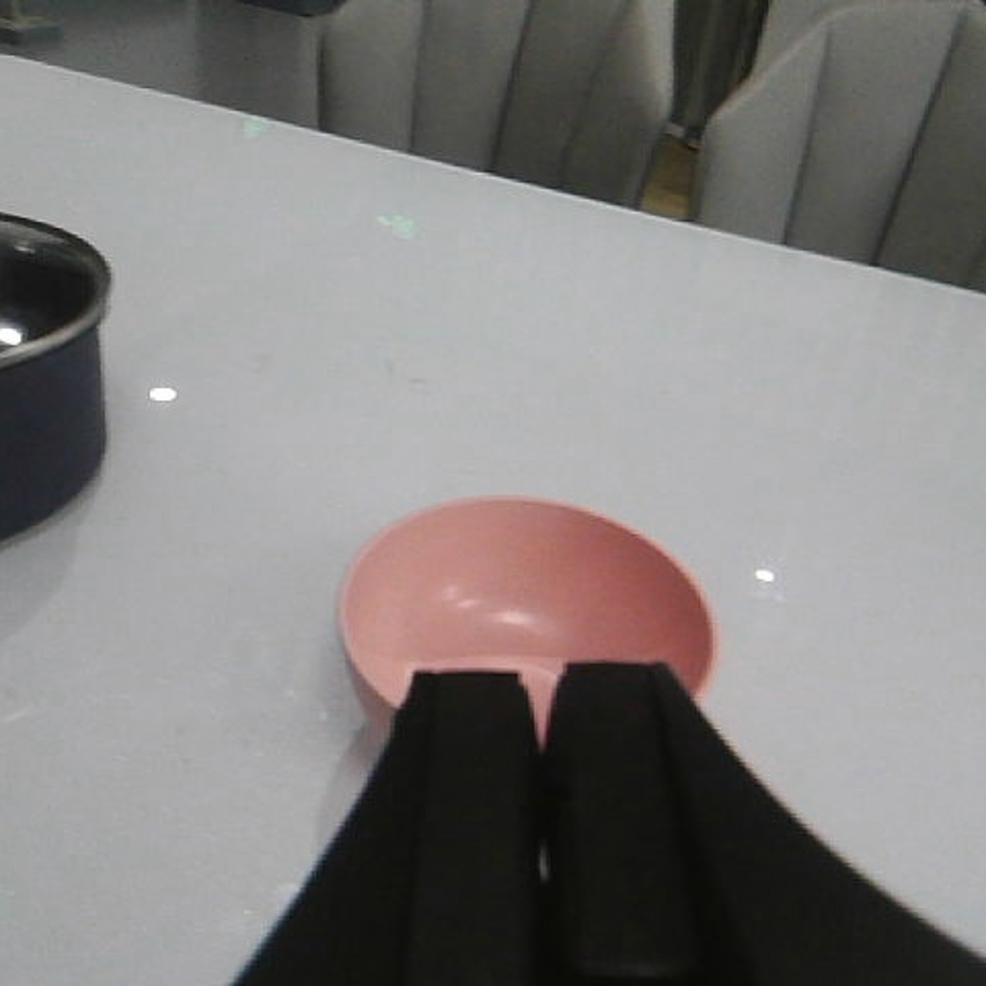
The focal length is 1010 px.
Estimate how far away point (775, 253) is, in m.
0.854
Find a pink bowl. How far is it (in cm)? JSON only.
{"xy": [494, 584], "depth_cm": 40.7}
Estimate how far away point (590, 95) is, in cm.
131.0
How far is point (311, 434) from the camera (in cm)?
52.9
